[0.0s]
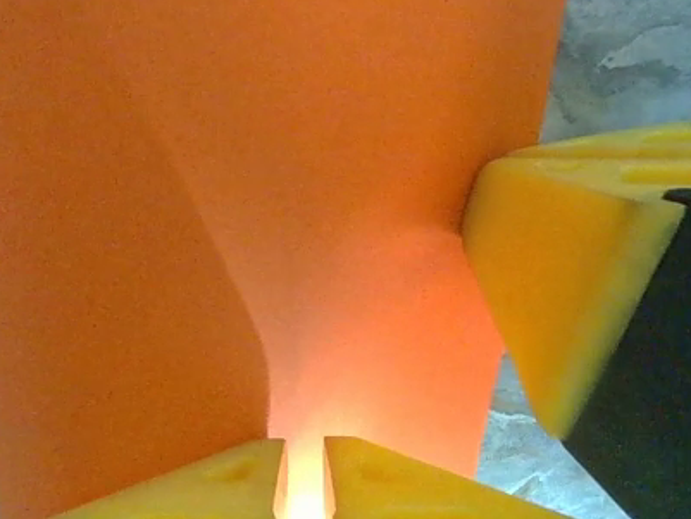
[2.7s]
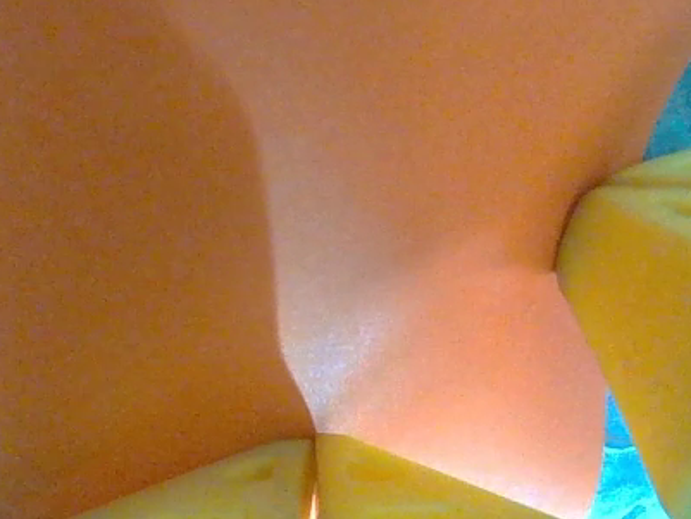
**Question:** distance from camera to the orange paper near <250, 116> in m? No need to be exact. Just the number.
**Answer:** 0.06

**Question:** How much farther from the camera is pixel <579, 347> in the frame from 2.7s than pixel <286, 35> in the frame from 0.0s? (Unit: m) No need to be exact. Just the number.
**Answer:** 0.03

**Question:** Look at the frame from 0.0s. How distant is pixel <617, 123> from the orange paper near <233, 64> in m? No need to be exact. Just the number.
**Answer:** 0.08

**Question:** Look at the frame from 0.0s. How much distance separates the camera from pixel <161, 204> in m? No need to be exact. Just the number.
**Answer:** 0.08

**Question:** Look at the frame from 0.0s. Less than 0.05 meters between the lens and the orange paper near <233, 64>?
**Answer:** nope

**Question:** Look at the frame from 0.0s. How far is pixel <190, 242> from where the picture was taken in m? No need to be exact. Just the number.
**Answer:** 0.09

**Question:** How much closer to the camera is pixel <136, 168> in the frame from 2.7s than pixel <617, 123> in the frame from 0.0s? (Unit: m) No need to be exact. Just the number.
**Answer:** 0.06

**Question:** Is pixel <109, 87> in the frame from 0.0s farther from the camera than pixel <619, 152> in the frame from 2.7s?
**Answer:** nope

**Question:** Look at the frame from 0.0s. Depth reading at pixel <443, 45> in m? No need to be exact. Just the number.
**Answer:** 0.09

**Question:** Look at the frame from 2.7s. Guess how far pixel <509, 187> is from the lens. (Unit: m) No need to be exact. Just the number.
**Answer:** 0.09

